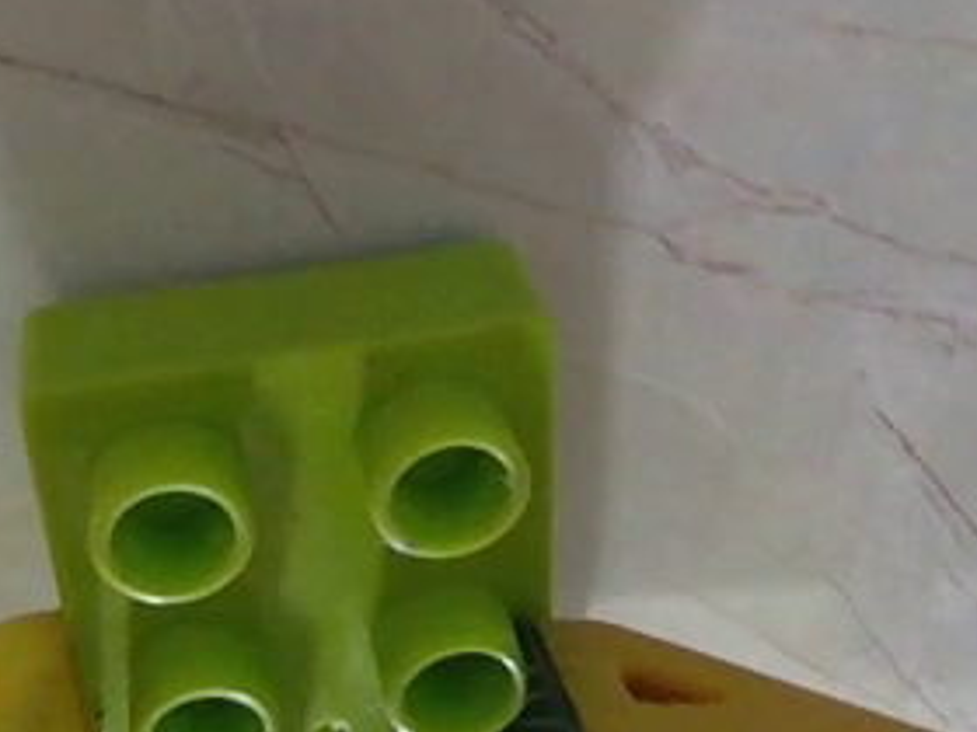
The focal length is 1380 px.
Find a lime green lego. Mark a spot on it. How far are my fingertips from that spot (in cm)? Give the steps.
Where the fingertips would meet: pixel (312, 698), depth ≈ 9.3 cm
Lime green lego: pixel (294, 472), depth ≈ 8.2 cm
Forward = object depth − fingertip depth = 8.2 − 9.3 = -1.1 cm
Right of the fingertips ≈ -0.1 cm
Down from the fingertips ≈ -1.8 cm
Distance = √(forward² + right² + down²) = √((-1.1)² + (-0.1)² + (-1.8)²) = 2.1 cm
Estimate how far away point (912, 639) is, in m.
0.110
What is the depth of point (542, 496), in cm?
8.6
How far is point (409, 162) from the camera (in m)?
0.087
